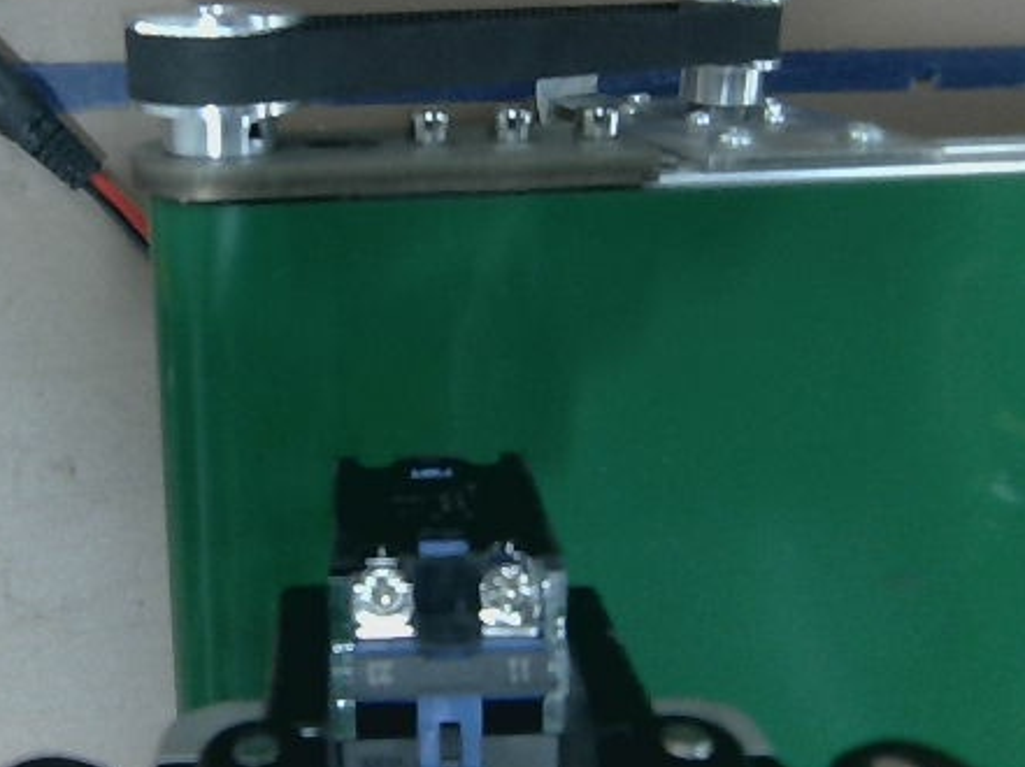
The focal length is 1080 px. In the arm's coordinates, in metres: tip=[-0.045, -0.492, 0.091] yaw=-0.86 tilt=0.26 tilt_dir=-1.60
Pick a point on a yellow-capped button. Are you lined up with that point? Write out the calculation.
Yellow-capped button: pixel (438, 598)
Spot straight below the gripper: (436, 653)
Error right in the picture ≈ -0.005 m
Error up in the picture ≈ 0.023 m
Picture right, in the arm's axes = (cos(yaw), sin(yaw)) = (cos(-0.86), sin(-0.86)) = (0.652, -0.758)
Picture up, in the arm's axes = (-sin(yaw), cos(yaw)) = (0.758, 0.652)
Move = error right · picture right + error up · picture up = -0.005 · (0.652, -0.758) + 0.023 · (0.758, 0.652) = (0.014, 0.019) m
Target = tip + move = (-0.045, -0.492) + (0.014, 0.019) = (-0.031, -0.473) m
Length of the move = √(0.014² + 0.019²) = 0.024 m
Lined up (within 0.02 m)? 0.024 ≥ 0.02, so no
